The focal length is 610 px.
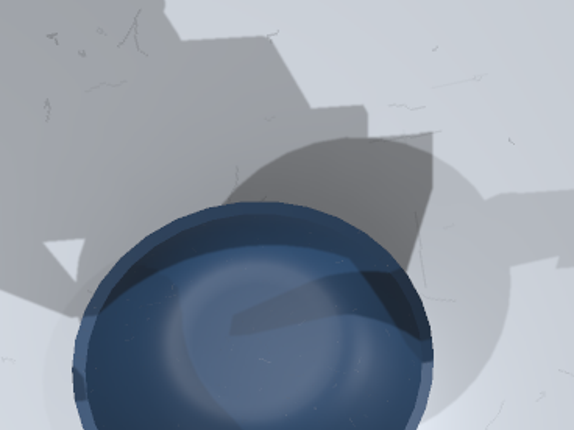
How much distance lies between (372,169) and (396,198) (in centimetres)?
1.1

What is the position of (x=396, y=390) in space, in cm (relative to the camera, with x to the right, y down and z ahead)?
(2.9, 4.6, 16.0)

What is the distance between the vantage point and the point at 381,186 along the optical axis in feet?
0.535

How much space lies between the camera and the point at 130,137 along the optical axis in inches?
6.15

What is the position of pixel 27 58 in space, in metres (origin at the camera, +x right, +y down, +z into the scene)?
(-0.062, -0.038, 0.150)

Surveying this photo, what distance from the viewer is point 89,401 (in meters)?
0.149

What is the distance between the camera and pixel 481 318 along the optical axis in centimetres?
17.4

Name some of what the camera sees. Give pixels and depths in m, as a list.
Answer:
- bowl (253, 365): 0.168 m

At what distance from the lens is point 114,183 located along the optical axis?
0.520ft

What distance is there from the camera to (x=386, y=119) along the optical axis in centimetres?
15.9

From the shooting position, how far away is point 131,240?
0.162 meters

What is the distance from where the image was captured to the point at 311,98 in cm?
15.7
